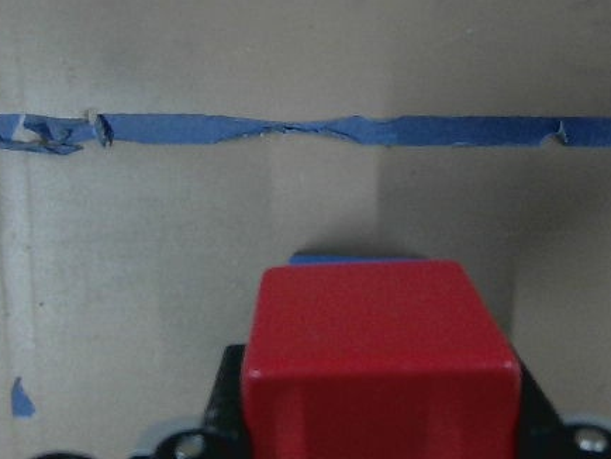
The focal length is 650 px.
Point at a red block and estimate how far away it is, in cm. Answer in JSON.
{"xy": [380, 372], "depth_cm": 11.6}
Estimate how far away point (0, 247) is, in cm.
22.1
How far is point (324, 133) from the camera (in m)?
0.215
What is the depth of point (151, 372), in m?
0.229
